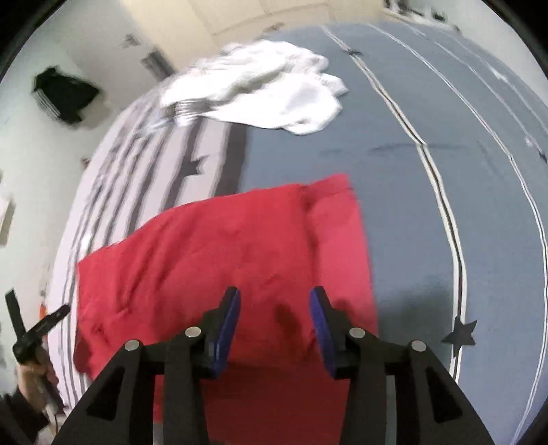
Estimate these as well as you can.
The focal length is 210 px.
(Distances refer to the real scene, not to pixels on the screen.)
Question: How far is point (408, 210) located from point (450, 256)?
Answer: 6.8 centimetres

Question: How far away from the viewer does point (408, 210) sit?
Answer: 18.6 centimetres

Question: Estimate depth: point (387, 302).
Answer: 16.3 centimetres

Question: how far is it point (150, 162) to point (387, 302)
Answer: 51.8 centimetres

